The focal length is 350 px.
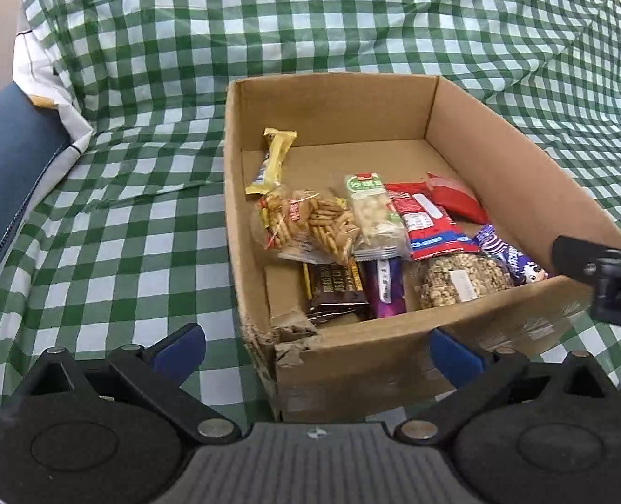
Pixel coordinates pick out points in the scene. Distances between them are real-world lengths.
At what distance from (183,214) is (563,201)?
1.333 feet

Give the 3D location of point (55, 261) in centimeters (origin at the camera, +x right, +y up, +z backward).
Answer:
(-30.4, -1.3, -33.0)

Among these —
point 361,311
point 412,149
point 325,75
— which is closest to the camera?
point 361,311

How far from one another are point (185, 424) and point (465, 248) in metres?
0.271

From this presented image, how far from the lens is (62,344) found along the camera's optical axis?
10.25 inches

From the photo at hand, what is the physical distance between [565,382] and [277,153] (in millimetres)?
357

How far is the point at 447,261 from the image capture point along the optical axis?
272 mm

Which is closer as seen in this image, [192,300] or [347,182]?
[192,300]

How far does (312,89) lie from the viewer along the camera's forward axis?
38.7 centimetres

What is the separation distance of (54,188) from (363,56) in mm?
577

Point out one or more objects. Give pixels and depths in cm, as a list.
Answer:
- yellow bar (272,156): 37.0 cm
- cardboard box (506,152): 31.5 cm
- brown bar (334,289): 26.0 cm
- red-and-blue pack (426,222): 30.0 cm
- green-labelled pack (372,208): 30.5 cm

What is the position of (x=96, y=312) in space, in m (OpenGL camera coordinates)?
(-0.210, -0.061, -0.290)

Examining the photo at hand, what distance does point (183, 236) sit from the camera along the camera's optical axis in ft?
1.209

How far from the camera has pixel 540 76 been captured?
617mm

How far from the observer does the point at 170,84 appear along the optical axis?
21.01 inches

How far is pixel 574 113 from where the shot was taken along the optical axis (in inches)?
25.81

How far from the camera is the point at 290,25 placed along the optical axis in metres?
0.520

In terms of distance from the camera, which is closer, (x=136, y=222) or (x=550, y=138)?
(x=136, y=222)
